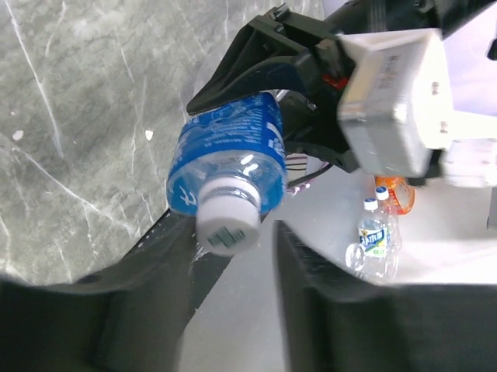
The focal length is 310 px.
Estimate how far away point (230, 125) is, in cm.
16.5
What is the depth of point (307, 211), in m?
0.535
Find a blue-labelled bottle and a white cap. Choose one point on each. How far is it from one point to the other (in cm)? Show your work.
Blue-labelled bottle: at (227, 178), depth ≈ 14.5 cm
White cap: at (228, 221), depth ≈ 13.2 cm
Difference in the image plane ≈ 1.9 cm
Depth difference = 14.5 − 13.2 = 1.3 cm
Straight-line distance = √(difference in the image plane² + depth difference²) = √(1.9² + 1.3²) = 2.3 cm
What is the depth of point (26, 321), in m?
0.042
